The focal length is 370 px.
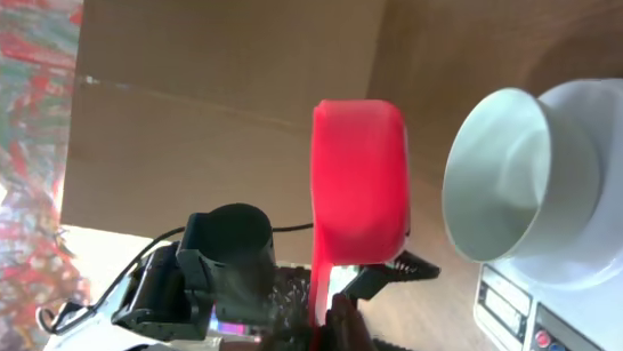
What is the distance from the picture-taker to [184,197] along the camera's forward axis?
1.056 metres

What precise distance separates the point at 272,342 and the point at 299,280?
0.884 ft

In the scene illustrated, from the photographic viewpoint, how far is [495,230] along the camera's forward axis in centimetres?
28.6

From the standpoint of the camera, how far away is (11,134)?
2.234 metres

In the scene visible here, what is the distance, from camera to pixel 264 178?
1068 mm

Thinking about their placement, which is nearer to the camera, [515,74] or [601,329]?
[601,329]

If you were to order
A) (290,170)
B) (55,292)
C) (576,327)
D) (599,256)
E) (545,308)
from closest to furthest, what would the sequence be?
(599,256)
(576,327)
(545,308)
(290,170)
(55,292)

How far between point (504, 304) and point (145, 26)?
995mm

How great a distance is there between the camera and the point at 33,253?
2.396 m

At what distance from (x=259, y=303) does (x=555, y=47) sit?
1.138ft

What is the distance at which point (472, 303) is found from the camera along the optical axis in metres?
0.381

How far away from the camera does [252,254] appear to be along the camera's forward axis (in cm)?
27.0

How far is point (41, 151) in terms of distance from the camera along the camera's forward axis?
2269mm

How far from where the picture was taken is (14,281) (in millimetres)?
2421

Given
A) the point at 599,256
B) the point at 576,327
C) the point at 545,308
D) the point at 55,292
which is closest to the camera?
the point at 599,256

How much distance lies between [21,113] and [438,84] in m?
2.532

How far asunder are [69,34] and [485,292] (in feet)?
8.425

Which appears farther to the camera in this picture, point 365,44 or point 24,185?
point 24,185

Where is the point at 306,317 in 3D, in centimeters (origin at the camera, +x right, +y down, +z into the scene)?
(-0.1, 3.0, 7.9)

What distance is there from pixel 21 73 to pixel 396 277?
261.3 cm

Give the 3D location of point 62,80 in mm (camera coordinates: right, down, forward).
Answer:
(-1463, -556, 2208)

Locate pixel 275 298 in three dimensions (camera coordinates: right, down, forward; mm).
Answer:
(-31, 107, 322)

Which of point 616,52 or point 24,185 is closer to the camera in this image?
point 616,52
